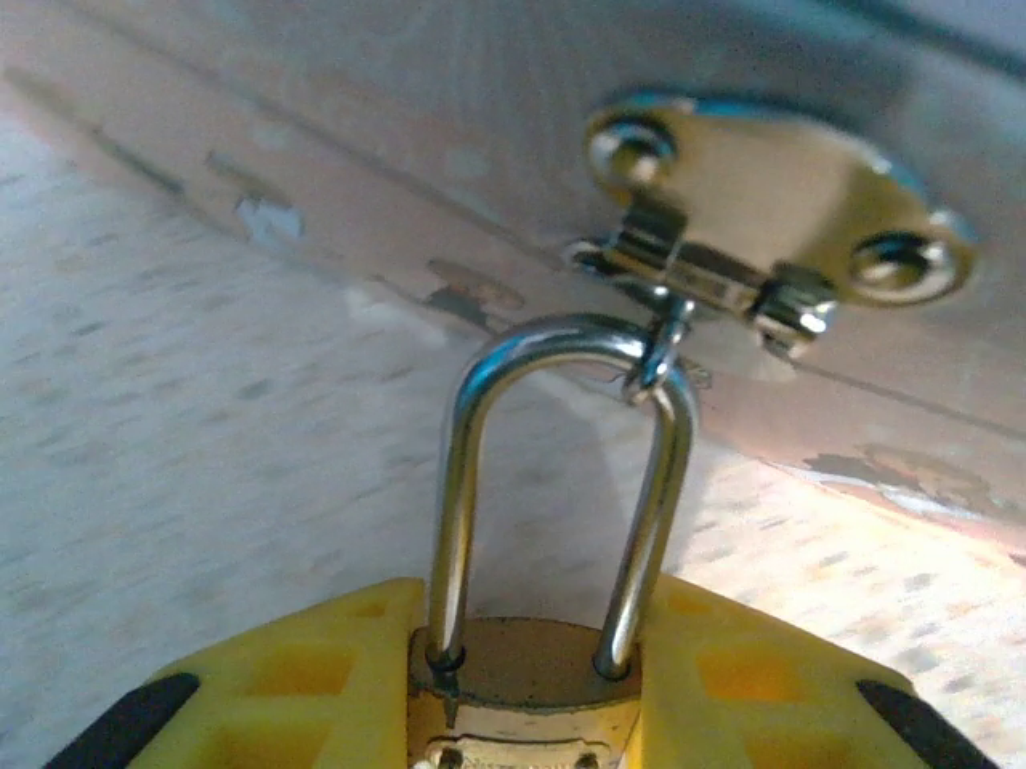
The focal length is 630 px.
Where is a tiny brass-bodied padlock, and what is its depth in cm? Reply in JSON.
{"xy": [510, 692], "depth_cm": 7.1}
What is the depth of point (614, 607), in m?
0.074
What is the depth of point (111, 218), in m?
0.113
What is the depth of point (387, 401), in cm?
10.8
